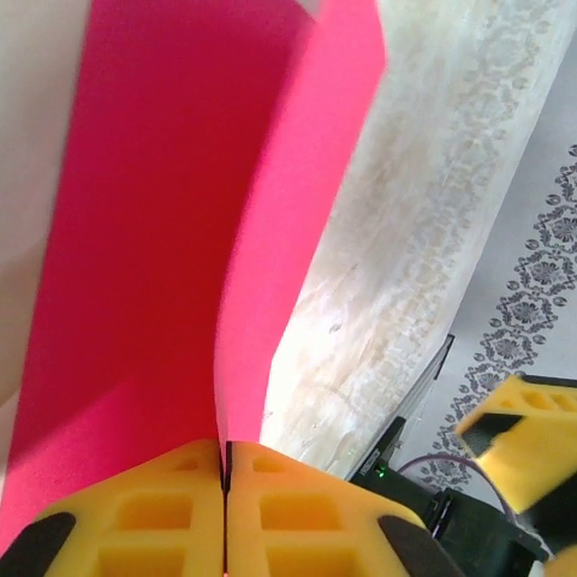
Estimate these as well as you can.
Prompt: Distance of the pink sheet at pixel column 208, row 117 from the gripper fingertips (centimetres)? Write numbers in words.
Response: Seven centimetres.

